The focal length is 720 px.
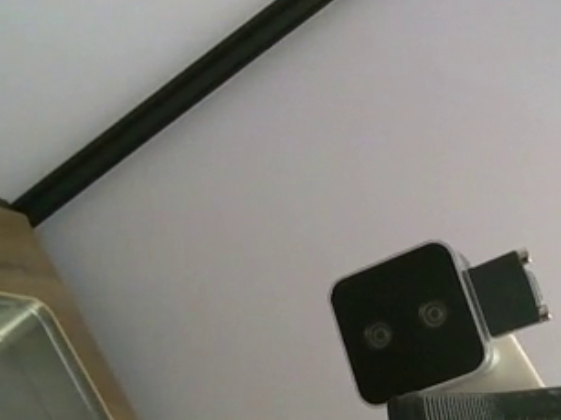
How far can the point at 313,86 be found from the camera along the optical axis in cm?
87.7

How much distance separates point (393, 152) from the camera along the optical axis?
825mm

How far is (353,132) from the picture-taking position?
84.8cm

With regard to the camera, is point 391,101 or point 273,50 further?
point 273,50

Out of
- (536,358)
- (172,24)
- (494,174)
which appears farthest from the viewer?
(172,24)

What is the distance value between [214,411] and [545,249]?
0.415 metres

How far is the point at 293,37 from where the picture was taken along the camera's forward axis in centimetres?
90.1

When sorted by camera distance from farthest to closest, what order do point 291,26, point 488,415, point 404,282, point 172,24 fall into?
point 291,26, point 172,24, point 404,282, point 488,415

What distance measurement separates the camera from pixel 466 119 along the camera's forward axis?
2.643 feet

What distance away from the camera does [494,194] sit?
2.542ft

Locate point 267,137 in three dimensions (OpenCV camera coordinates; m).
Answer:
(-0.013, -0.084, 0.882)

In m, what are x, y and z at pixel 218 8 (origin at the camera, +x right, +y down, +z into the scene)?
(-0.065, -0.222, 0.851)

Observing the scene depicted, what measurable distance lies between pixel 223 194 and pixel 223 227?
40 mm

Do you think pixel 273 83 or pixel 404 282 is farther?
pixel 273 83

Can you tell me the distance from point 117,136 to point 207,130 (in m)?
0.108

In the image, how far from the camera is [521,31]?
807mm

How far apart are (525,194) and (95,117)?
0.505 m

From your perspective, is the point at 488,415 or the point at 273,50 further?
the point at 273,50

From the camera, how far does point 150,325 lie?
34.36 inches

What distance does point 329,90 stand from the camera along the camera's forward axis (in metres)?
0.869

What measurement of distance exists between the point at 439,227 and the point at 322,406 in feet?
0.782

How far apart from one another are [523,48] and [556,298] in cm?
28.6

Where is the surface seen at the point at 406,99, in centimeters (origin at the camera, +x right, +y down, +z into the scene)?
(14.6, -12.7, 83.5)
